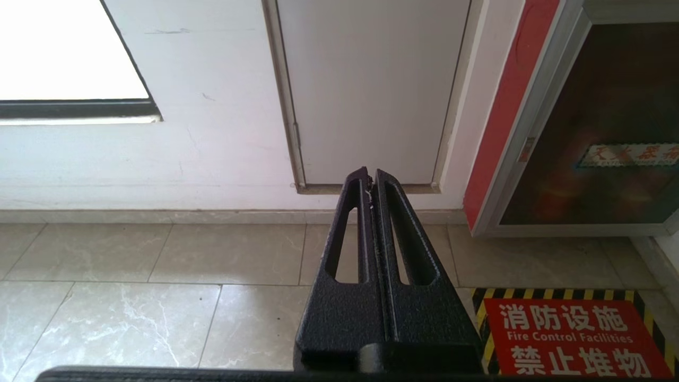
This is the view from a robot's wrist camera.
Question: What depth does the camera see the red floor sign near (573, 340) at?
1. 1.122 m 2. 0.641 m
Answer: 1.

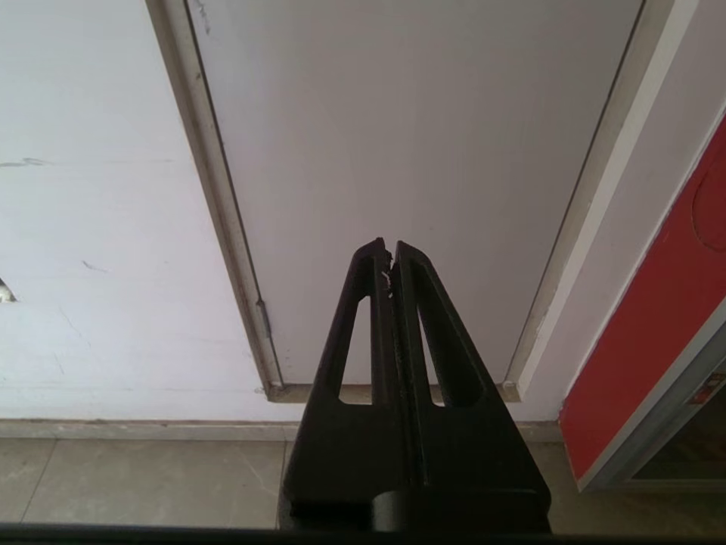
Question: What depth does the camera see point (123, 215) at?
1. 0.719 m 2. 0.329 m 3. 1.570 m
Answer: 1.

